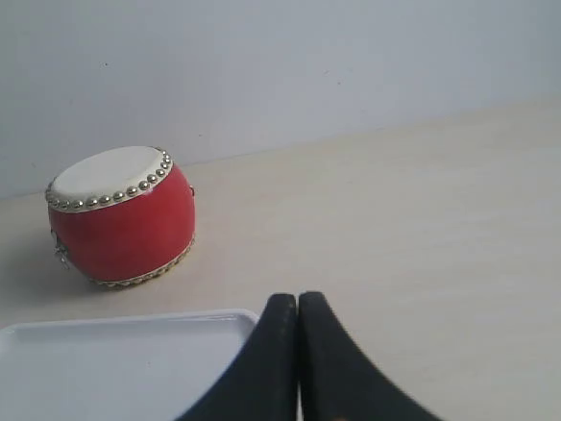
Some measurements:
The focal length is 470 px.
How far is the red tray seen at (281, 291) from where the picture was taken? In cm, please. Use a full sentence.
I'd need a view that shows the red tray, and this one doesn't.
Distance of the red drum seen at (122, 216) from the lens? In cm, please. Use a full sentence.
The range from the camera to the red drum seen at (122, 216) is 42.7 cm.
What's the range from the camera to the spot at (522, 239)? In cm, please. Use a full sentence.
The spot at (522, 239) appears at a camera distance of 42.5 cm.
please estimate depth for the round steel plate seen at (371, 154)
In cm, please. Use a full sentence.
I don't see any round steel plate in this image.
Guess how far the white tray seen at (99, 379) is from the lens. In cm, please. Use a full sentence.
From the viewpoint of this photo, the white tray seen at (99, 379) is 37.1 cm away.
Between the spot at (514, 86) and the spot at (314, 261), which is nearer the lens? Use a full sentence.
Of the two, the spot at (314, 261) and the spot at (514, 86), the one nearest the camera is the spot at (314, 261).
